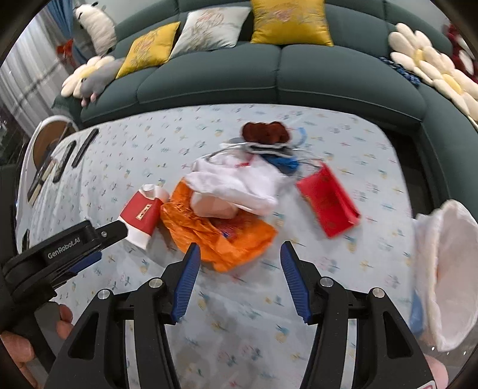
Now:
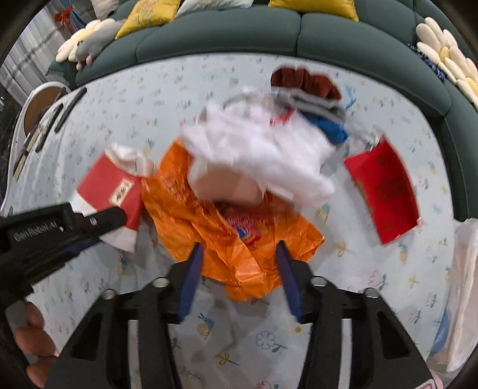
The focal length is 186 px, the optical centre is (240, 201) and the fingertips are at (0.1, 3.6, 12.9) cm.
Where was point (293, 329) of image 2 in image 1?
[264, 300]
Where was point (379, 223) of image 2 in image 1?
[324, 224]
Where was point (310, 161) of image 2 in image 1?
[264, 187]
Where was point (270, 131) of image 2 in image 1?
[237, 172]
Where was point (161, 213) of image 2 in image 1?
[174, 225]
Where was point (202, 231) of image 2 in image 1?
[200, 235]
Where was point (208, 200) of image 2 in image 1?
[202, 216]
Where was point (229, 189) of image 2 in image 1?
[215, 209]
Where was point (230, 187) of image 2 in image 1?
[215, 208]
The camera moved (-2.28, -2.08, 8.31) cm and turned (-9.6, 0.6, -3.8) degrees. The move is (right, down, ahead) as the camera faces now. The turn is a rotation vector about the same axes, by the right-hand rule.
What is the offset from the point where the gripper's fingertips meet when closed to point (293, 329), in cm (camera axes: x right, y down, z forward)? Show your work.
Same point in image 1: (264, 300)
Lens distortion: too large to triangulate
Depth by eye: about 11.4 cm
Right of the camera: about 4.2 cm
Down from the camera: about 9.9 cm
From the fingertips = (right, down, depth) - fingertips = (4.2, 9.9, 11.4) - (0.1, 3.6, 12.9) = (4.1, 6.3, -1.5) cm
Would the fingertips close on that exact spot? no
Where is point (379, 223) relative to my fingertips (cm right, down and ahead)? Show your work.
Same point in image 1: (324, 224)
Lens distortion: too large to triangulate
Depth by eye: about 12.9 cm
Right of the camera: about 12.3 cm
Down from the camera: about 2.0 cm
From the fingertips = (right, down, depth) - fingertips = (12.3, 2.0, 12.9) - (0.1, 3.6, 12.9) = (12.2, -1.6, 0.0) cm
Would the fingertips close on that exact spot? no
